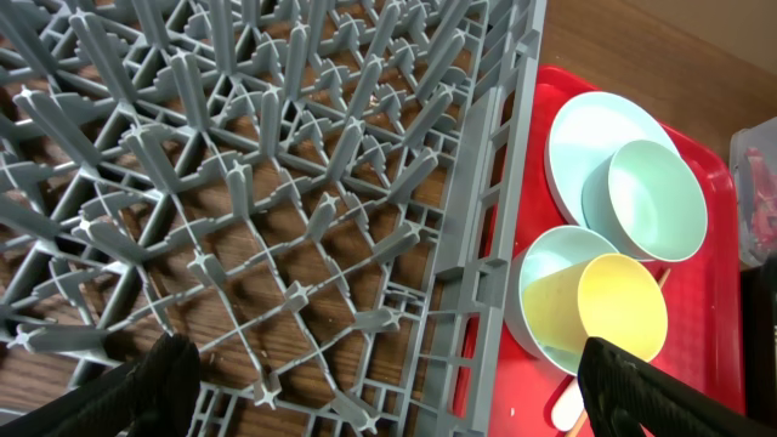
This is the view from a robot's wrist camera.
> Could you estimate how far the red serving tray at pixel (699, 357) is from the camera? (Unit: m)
0.391 metres
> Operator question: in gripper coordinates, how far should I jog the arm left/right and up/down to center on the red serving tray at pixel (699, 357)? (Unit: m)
right by 0.312 metres, down by 0.224 metres
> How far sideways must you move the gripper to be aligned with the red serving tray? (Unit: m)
right by 0.312 metres
